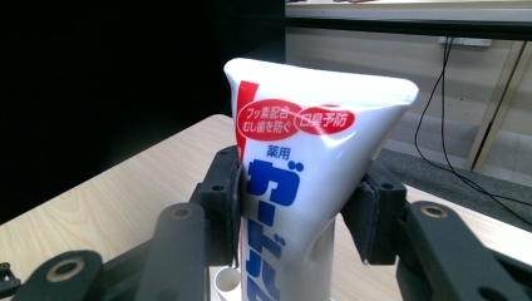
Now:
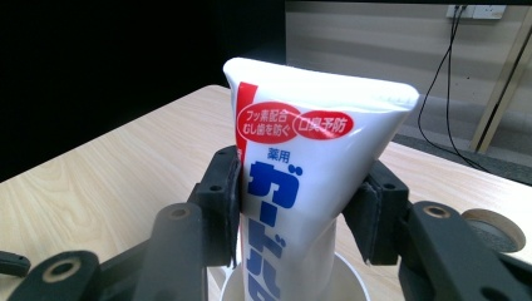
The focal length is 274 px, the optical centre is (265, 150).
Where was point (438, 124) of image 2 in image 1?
[434, 142]
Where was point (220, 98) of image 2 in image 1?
[226, 129]
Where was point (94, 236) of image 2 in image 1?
hidden
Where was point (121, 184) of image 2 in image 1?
[136, 217]
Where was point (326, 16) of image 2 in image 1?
[325, 39]
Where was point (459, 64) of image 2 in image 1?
[453, 86]
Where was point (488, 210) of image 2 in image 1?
hidden
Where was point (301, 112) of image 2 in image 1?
moved
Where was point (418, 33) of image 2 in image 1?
[413, 56]
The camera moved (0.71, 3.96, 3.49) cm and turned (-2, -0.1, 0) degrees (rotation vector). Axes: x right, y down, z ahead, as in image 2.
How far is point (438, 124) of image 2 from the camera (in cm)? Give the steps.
In image 1: (434, 142)
Lens distortion: small
Without the rotation = (434, 142) rotated by (2, 0.1, 0) degrees = (435, 132)
Parallax in y = 132 - 124 = 8 px, too small to triangulate
Depth by eye: about 132.5 cm
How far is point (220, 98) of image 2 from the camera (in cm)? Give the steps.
In image 1: (226, 129)
Lens distortion: small
Without the rotation = (226, 129) rotated by (2, 0.1, 0) degrees = (226, 119)
Parallax in y = 119 - 98 = 21 px
Pixels from centre = 119 - 150 = -31 px
Depth = (focal length * move down - pixels from centre * move ahead) / parallax = (274 * 3.96 - (-31) * 3.49) / 21 = (1085.04 - (-108.19)) / 21 = 1193.23 / 21 = 56.8 cm
